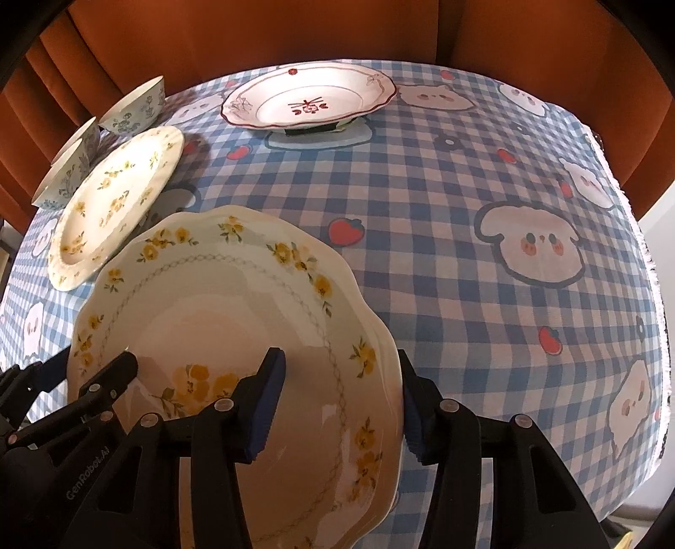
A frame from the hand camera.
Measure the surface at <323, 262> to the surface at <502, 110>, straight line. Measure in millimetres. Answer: 352 millimeters
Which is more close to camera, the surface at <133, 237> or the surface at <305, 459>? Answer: the surface at <305, 459>
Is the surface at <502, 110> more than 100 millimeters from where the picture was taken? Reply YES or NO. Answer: YES
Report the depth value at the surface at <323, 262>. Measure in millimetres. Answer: 112 millimeters
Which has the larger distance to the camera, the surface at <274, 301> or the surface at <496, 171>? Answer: the surface at <496, 171>
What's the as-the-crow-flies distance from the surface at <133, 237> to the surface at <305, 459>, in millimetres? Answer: 205 millimeters
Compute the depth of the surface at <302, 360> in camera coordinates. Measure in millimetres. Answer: 120 millimeters
